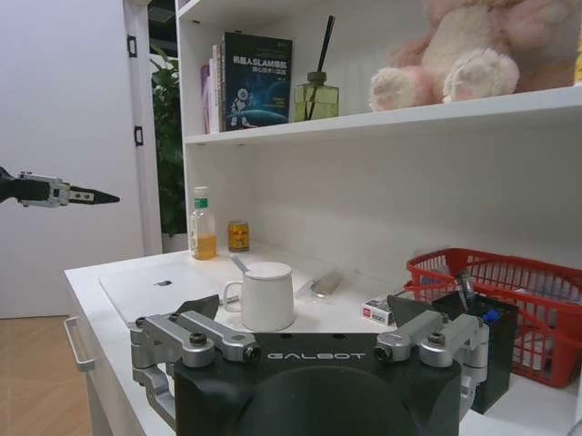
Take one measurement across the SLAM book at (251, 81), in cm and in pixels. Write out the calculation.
Real span ≈ 19.0 cm
Edges: (222, 81), (289, 81)
Apparent span = 289 - 222 = 67 px
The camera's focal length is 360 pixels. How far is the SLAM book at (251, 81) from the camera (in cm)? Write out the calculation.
Depth = focal length · real span / apparent span = 360 · 19.0 / 67 = 102.1 cm
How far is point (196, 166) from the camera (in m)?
1.08
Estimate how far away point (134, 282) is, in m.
0.80
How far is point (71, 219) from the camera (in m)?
2.24
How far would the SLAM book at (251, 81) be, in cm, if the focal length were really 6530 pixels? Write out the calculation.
Depth = focal length · real span / apparent span = 6530 · 19.0 / 67 = 1851.8 cm
